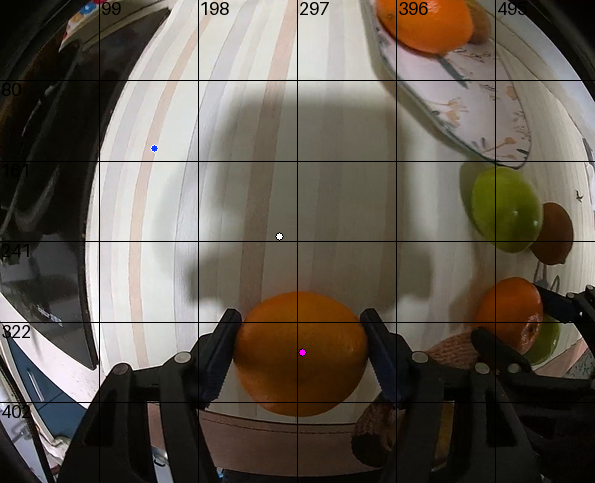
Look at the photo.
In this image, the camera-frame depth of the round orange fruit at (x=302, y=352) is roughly 3 in.
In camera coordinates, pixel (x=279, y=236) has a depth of 5 in.
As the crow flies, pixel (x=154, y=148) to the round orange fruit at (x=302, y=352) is 6 in.
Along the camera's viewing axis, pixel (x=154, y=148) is 5 in out.
